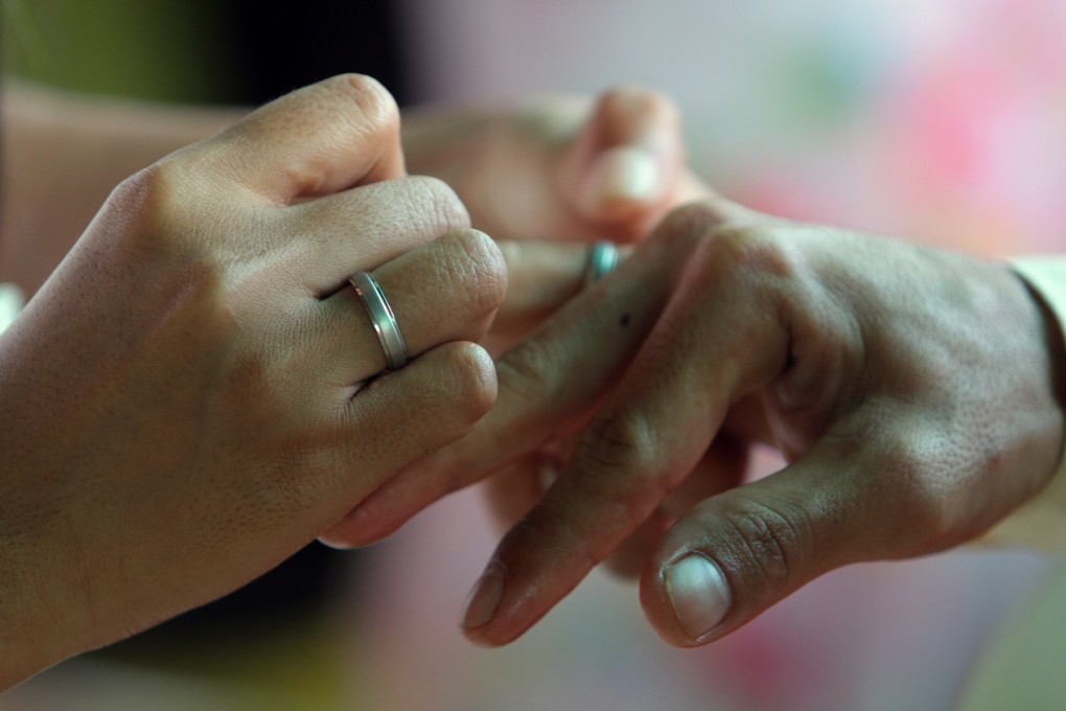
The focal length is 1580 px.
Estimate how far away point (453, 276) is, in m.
0.278
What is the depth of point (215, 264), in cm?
27.1
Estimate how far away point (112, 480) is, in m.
0.272
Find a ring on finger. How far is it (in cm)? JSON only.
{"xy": [380, 319], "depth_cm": 27.4}
